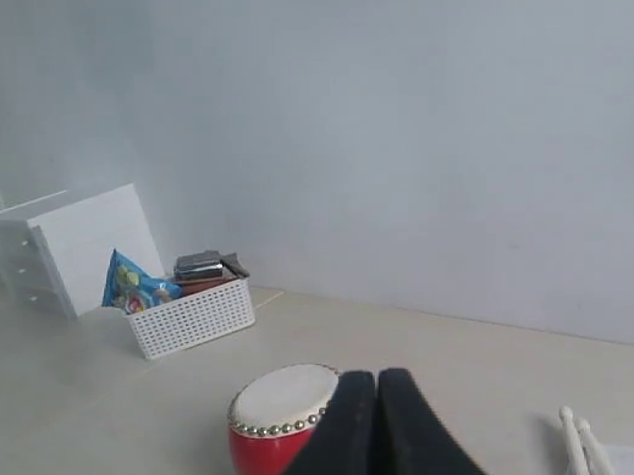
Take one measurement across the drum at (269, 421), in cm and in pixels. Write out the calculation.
Real size ≈ 13.1 cm
Endpoints: (233, 466), (315, 364)
Apparent size = √((315 − 233)² + (466 − 364)²) = 131 px
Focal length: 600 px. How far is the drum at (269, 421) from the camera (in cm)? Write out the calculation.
Distance from the camera = focal length × real size ÷ apparent size = 600 × 13.1 ÷ 131 = 60.0 cm
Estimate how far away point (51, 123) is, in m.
1.623
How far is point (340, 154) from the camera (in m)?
0.965
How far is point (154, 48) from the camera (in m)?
1.180
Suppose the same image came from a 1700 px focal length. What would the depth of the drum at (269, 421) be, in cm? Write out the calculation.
Distance from the camera = focal length × real size ÷ apparent size = 1700 × 13.1 ÷ 131 = 170.0 cm
